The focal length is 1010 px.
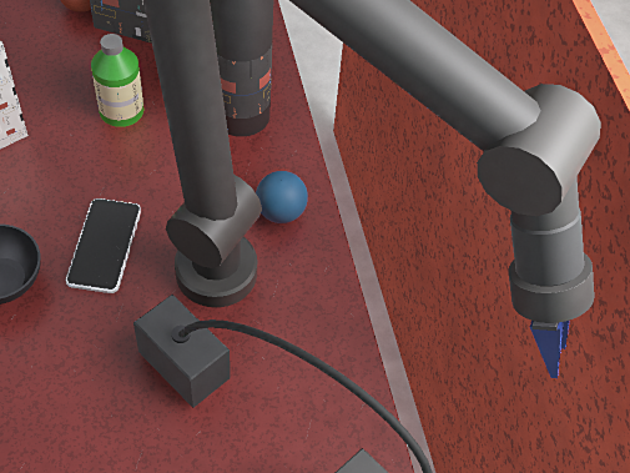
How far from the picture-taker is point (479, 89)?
35.66 inches

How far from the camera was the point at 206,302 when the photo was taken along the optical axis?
1.33m

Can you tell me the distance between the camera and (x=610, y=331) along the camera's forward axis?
1.18 meters

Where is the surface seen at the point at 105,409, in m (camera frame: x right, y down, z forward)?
(-0.261, 0.216, 1.245)

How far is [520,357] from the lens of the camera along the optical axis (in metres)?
1.48

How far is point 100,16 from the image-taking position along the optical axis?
5.268 feet

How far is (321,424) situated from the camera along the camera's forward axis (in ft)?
4.10

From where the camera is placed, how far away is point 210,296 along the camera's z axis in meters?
1.31

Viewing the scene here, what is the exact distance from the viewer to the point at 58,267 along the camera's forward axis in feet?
4.47

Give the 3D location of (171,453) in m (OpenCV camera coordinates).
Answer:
(-0.175, 0.264, 1.217)

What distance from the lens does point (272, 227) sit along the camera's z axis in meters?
1.42

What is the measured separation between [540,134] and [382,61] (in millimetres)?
155

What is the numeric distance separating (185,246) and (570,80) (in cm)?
50.5

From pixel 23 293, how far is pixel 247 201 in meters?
0.32

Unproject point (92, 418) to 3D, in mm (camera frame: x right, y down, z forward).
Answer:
(-275, 226, 1237)
